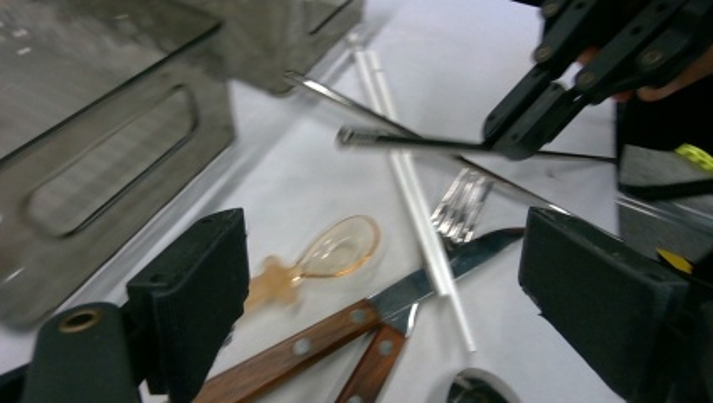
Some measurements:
In this image, is the fork narrower than 0.01 meters? Yes or no?
No.
How far away from the viewer does the fork sit? Tell me briefly.
The camera is 0.220 meters from the fork.
Length of the straight line joining the fork @ (x=456, y=214) and the translucent amber plastic spoon @ (x=340, y=251)? Tell me briefly.
0.075 meters
What distance is the translucent amber plastic spoon from the camera at? Tell me briefly.
It's 0.197 meters away.
